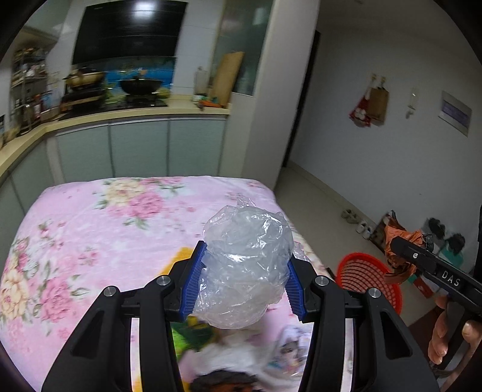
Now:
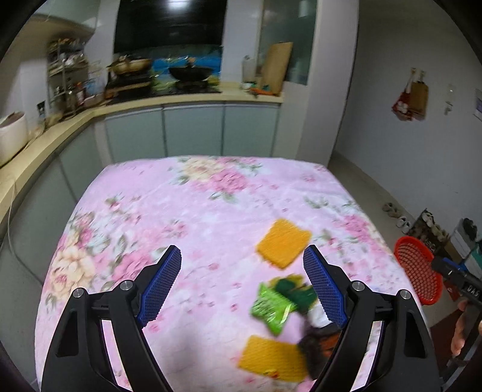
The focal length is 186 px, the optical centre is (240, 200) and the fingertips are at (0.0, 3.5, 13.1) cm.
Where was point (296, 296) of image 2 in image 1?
[188, 336]
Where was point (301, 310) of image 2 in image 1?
[195, 348]
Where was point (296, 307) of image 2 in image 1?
[190, 346]
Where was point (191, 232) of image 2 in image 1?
[101, 260]
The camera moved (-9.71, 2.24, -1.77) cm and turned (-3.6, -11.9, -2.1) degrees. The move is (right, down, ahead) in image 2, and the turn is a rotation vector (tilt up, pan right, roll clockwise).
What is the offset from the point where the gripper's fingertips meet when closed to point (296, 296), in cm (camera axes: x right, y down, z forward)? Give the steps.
In image 1: (188, 336)
Lens distortion: too large to triangulate
Estimated depth: about 20.0 cm
Right of the camera: about 7.0 cm
Down from the camera: about 11.9 cm
Offset = (right, down, depth) - fingertips = (7.0, 11.9, 20.0) - (0.0, 3.5, 13.1) = (7.0, 8.4, 6.9) cm
Between the fingers? no
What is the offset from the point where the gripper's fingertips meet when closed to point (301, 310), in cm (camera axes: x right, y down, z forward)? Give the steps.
In image 1: (195, 348)
Lens distortion: too large to triangulate
Estimated depth: about 19.2 cm
Right of the camera: about 7.5 cm
Down from the camera: about 13.5 cm
Offset = (right, down, depth) - fingertips = (7.5, 13.5, 19.2) - (0.0, 3.5, 13.1) = (7.5, 10.0, 6.1) cm
Between the fingers? no
